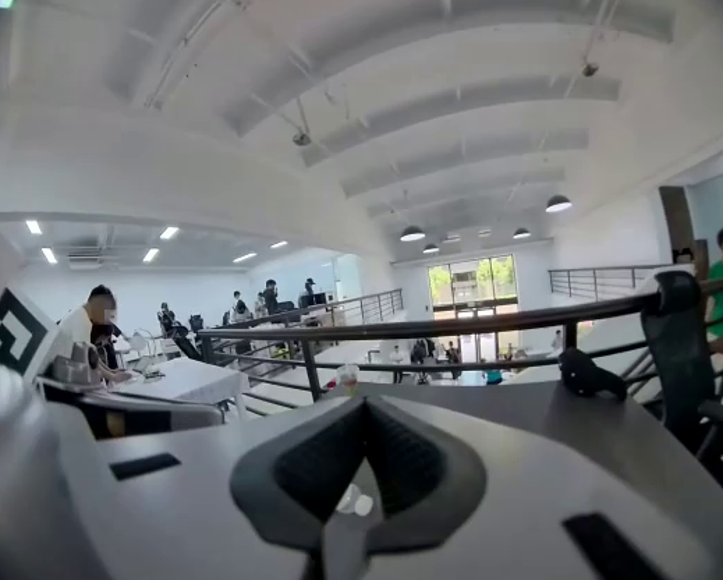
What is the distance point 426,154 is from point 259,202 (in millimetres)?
3479

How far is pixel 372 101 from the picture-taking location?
8.375ft

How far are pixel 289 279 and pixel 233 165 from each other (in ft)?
13.136

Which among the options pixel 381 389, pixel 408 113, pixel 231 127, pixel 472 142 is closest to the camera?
pixel 381 389

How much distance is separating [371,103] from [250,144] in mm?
1942

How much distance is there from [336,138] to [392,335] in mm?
3733

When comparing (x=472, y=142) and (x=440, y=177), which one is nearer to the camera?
(x=472, y=142)

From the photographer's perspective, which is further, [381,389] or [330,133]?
[330,133]

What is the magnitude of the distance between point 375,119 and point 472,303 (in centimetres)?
582.7

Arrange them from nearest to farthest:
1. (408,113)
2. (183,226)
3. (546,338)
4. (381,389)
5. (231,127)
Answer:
(381,389), (183,226), (231,127), (408,113), (546,338)

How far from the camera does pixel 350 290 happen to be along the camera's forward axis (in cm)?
576.1

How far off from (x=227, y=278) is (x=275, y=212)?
4.098 meters

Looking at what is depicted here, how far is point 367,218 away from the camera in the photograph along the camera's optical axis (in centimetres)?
636.6

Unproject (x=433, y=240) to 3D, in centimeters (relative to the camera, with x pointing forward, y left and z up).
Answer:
(674.3, -241.3, 166.1)

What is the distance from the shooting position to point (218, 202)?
7.580 ft

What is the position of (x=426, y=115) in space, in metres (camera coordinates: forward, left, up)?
(2.745, -1.025, 2.809)

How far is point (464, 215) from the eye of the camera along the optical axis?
6246mm

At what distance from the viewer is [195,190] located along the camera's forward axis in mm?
2030

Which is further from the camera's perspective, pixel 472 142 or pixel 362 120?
pixel 472 142

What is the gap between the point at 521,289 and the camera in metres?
5.737

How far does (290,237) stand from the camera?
11.495 ft

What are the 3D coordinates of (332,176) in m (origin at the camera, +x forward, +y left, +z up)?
(4.513, 0.681, 2.608)

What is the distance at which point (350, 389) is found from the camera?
2.849 ft
